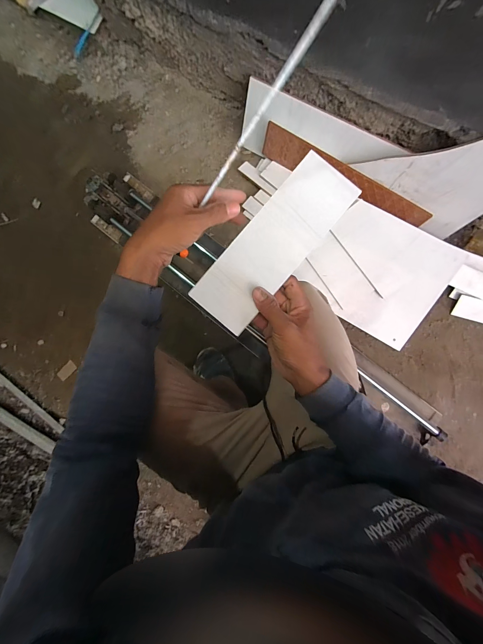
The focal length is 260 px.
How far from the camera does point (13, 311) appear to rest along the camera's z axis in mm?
964

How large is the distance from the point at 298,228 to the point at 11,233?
1.12 meters

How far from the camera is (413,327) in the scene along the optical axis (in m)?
0.77

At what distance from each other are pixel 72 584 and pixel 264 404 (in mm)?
346

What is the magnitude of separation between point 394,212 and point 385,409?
56.3 centimetres

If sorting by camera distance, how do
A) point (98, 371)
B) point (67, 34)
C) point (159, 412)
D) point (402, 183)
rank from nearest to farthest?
point (98, 371)
point (159, 412)
point (402, 183)
point (67, 34)

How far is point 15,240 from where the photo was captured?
964mm

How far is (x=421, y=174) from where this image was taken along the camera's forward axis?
635 mm

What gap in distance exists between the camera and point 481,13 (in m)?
0.38

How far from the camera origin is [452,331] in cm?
78.7

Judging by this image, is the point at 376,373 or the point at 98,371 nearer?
the point at 98,371

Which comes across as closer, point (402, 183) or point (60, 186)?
point (402, 183)

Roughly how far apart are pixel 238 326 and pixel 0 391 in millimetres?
1038

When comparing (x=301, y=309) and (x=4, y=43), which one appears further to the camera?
(x=4, y=43)

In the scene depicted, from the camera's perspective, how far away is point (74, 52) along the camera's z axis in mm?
923

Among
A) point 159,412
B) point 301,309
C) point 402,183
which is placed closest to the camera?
point 301,309

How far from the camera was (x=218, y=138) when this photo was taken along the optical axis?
2.888 feet

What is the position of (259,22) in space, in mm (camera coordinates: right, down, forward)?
(39, -639, 561)

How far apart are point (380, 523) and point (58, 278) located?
113.8 centimetres

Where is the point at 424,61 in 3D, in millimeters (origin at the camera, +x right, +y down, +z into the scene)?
(323, -458, 463)

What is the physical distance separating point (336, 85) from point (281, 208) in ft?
1.60

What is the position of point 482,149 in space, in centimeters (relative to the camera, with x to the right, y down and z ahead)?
(49.6, -35.5, 54.2)

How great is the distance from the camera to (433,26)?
41.7 cm
